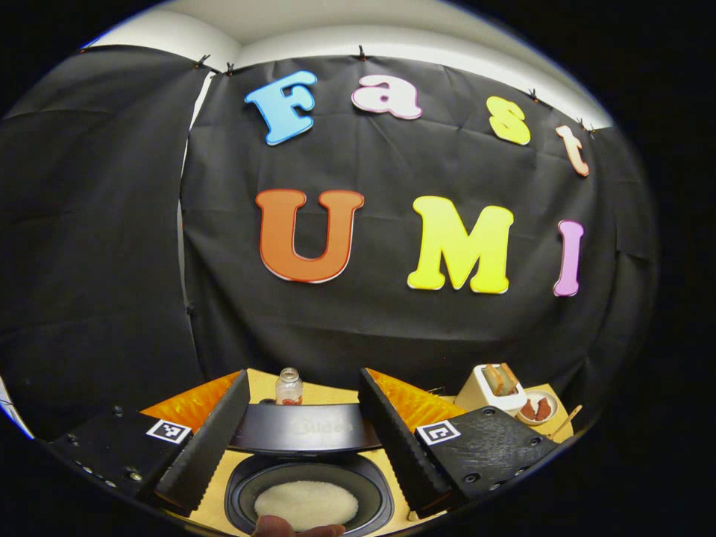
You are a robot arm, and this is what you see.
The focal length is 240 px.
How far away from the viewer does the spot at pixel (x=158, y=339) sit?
52.8 cm from the camera.
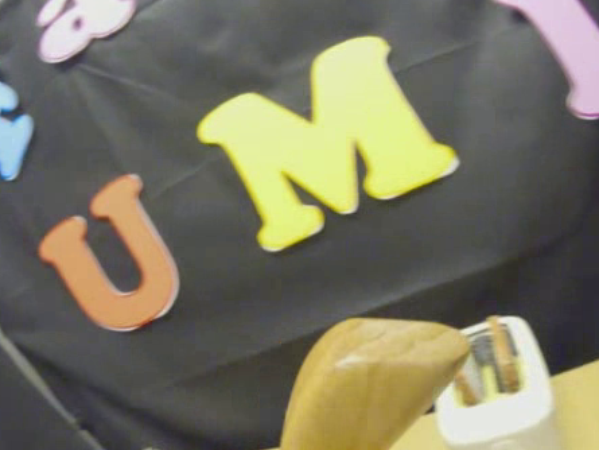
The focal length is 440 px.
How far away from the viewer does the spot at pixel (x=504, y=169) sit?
64.8 cm from the camera.
